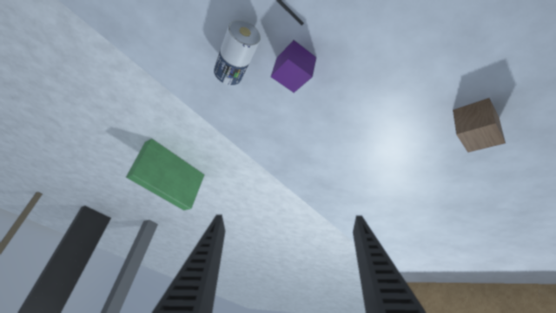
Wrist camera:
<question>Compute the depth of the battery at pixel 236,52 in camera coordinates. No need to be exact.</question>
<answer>Depth: 31 cm.</answer>
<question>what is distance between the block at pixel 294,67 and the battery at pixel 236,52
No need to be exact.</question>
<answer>Looks like 6 cm.</answer>
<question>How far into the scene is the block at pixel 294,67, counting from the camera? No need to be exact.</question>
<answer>It's 31 cm away.</answer>
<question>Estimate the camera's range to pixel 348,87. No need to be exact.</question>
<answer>Looks like 36 cm.</answer>
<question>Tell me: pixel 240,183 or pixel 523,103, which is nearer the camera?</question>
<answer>Pixel 523,103.</answer>
